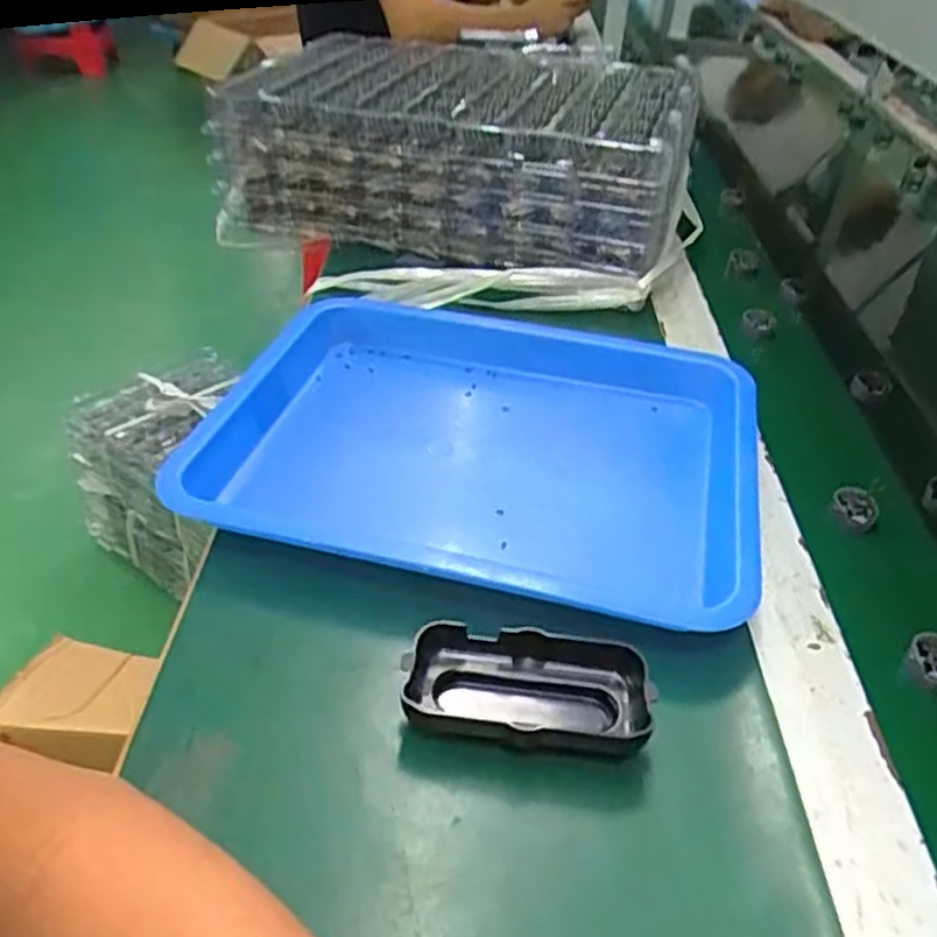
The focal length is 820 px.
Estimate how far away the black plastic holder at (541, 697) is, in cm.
38.0
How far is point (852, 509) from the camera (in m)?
0.509
